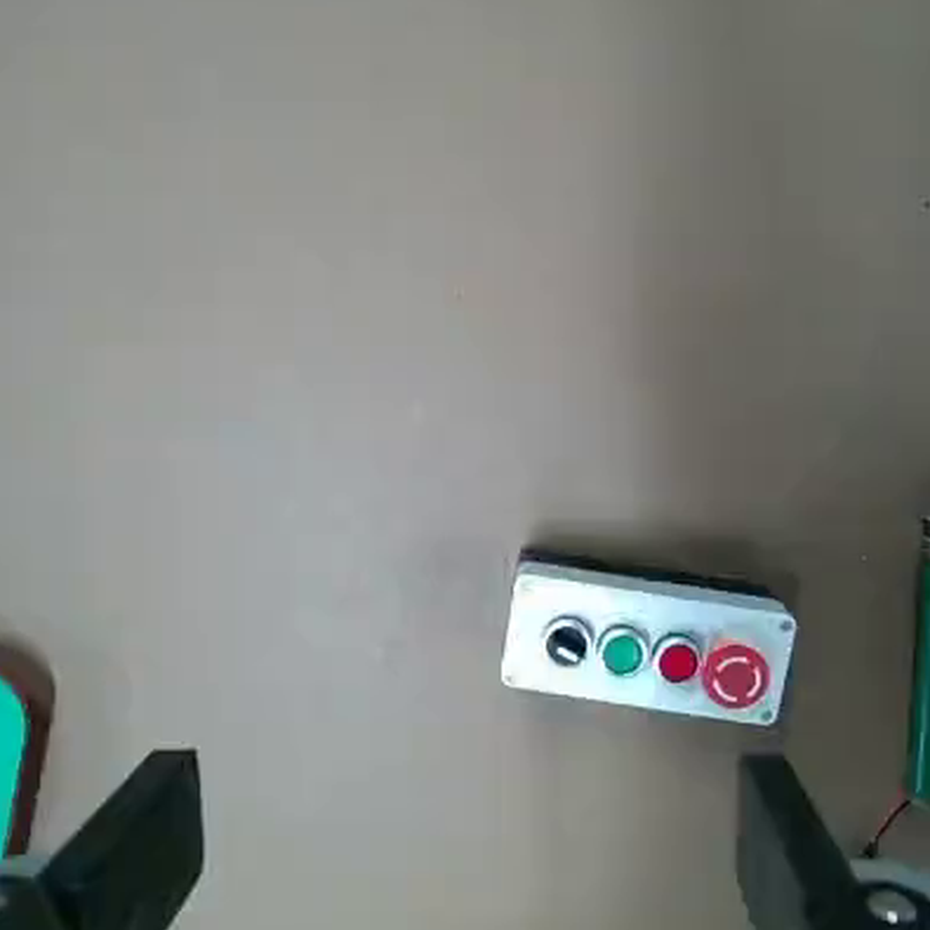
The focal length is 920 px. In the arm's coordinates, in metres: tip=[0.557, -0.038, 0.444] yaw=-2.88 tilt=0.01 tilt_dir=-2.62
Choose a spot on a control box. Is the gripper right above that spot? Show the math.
Control box: pixel (674, 646)
Going straight down, the gripper lands at: (516, 465)
Error right in the picture ≈ 0.093 m
Error up in the picture ≈ -0.100 m
Picture right, in the arm's axes = (cos(yaw), sin(yaw)) = (cos(-2.88), sin(-2.88)) = (-0.966, -0.259)
Picture up, in the arm's axes = (-sin(yaw), cos(yaw)) = (0.259, -0.966)
Move = error right × picture right + error up × picture up = 0.093 × (-0.966, -0.259) + (-0.100) × (0.259, -0.966) = (-0.116, 0.073) m
New position = tip + move = (0.557, -0.038) + (-0.116, 0.073) = (0.441, 0.035) m
Length of the move = √((-0.116)² + 0.073²) = 0.137 m
Lined up (within 0.02 m)? 0.137 ≥ 0.02, so no
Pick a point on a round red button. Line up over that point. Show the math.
Round red button: pixel (738, 672)
Going straight down, the gripper lands at: (516, 465)
Error right in the picture ≈ 0.129 m
Error up in the picture ≈ -0.111 m
Picture right, in the arm's axes = (cos(yaw), sin(yaw)) = (cos(-2.88), sin(-2.88)) = (-0.966, -0.259)
Picture up, in the arm's axes = (-sin(yaw), cos(yaw)) = (0.259, -0.966)
Move = error right × picture right + error up × picture up = 0.129 × (-0.966, -0.259) + (-0.111) × (0.259, -0.966) = (-0.153, 0.074) m
New position = tip + move = (0.557, -0.038) + (-0.153, 0.074) = (0.404, 0.036) m
Length of the move = √((-0.153)² + 0.074²) = 0.170 m
Already lined up (within 0.02 m)? 0.170 ≥ 0.02, so no
